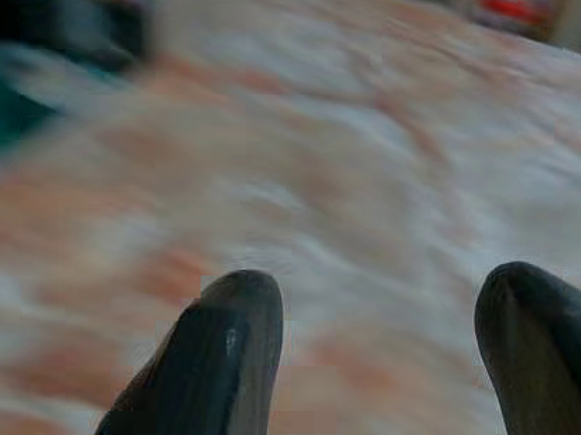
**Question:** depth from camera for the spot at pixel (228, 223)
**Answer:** Its depth is about 37.2 centimetres.

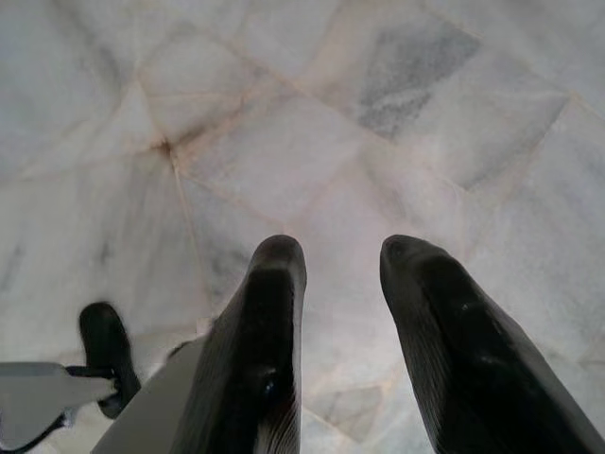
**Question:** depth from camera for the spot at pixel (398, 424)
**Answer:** Its depth is about 62.7 centimetres.

